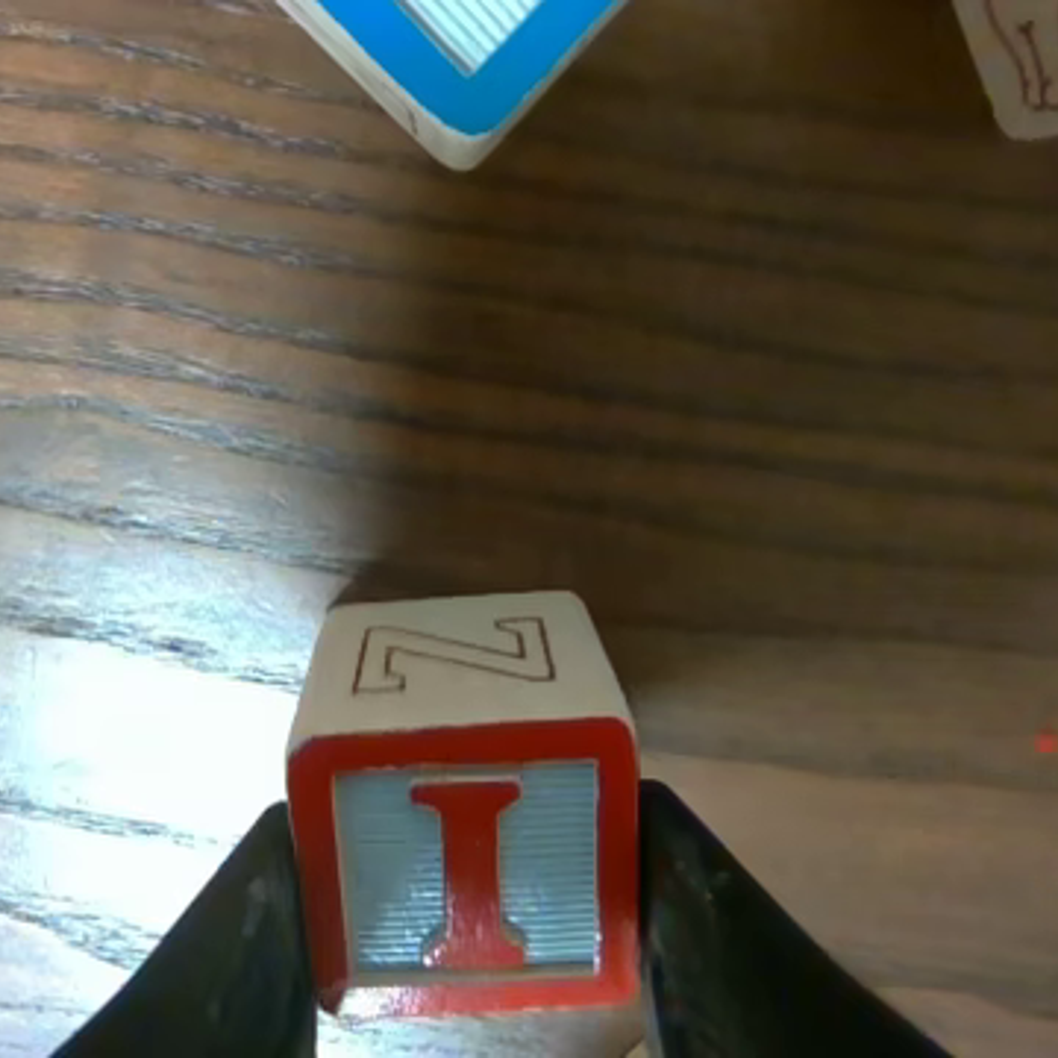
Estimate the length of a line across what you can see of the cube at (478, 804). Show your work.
Real size ~ 3.0 cm
Opposite edges: (293, 816), (636, 794)
Apparent size = sqrt((636 - 293)**2 + (816 - 794)**2) = 344 px
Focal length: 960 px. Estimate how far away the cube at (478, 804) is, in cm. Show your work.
Distance from the camera = focal length * real size / apparent size = 960 * 3.0 / 344 = 8.4 cm
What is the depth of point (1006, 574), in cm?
10.8
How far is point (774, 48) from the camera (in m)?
0.093
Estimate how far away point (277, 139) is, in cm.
9.4
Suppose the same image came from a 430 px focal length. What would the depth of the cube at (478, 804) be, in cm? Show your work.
Distance from the camera = focal length * real size / apparent size = 430 * 3.0 / 344 = 3.8 cm
